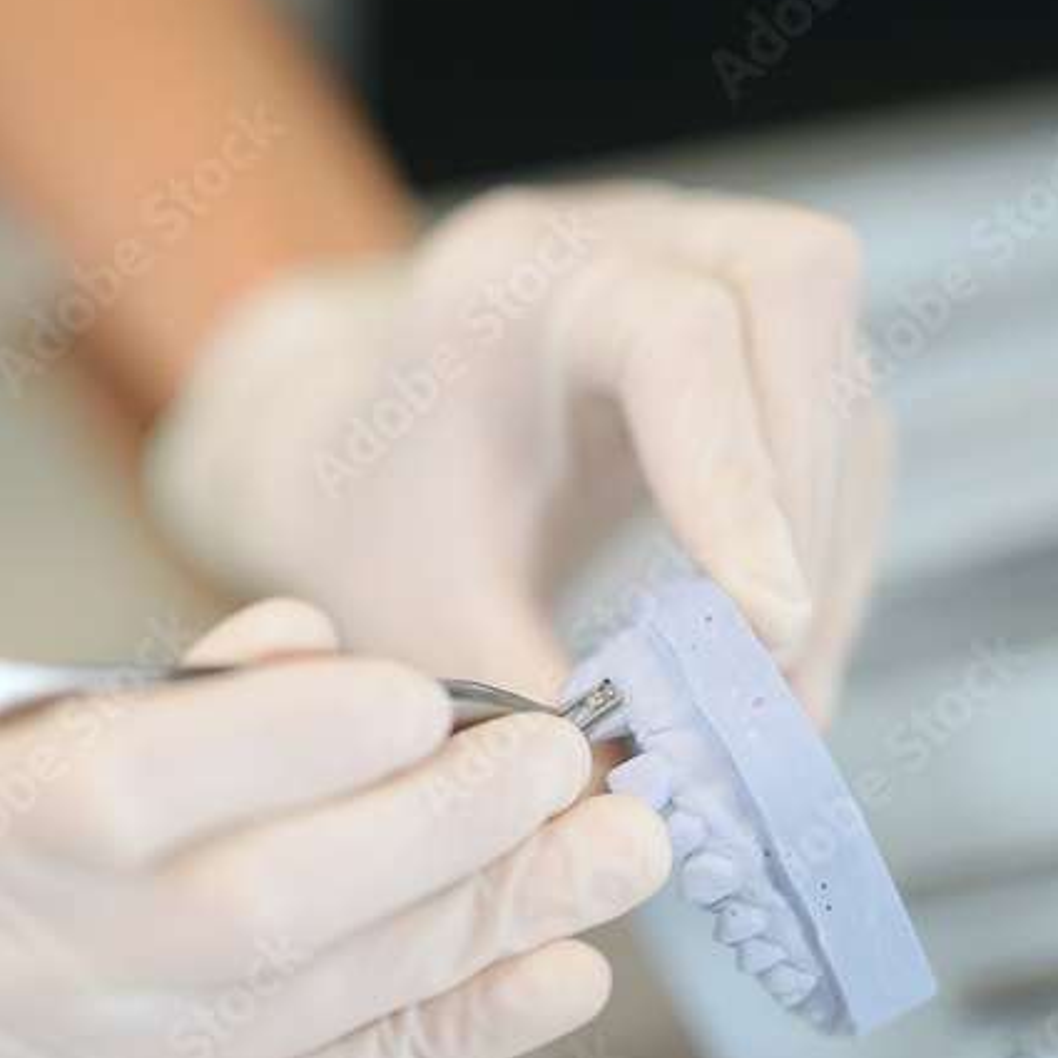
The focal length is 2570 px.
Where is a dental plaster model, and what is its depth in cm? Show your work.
Location: (755, 812)
Edge pixels: (641, 618), (880, 1021)
Apparent size = √((880 − 641)² + (1021 − 618)²) = 469 px
Physical size ≈ 7.2 cm
Distance from the camera = focal length × physical size / apparent size = 2570 × 7.2 / 469 = 39.5 cm
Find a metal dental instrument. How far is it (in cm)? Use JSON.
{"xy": [46, 683], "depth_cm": 36.5}
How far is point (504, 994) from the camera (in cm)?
39.3
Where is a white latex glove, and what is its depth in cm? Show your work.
Location: (546, 424)
Edge pixels: (148, 464), (875, 404)
Apparent size = √((875 − 148)² + (464 − 404)²) = 729 px
Physical size ≈ 14.4 cm
Distance from the camera = focal length × physical size / apparent size = 2570 × 14.4 / 729 = 50.8 cm
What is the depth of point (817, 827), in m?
0.39
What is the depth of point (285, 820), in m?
0.38
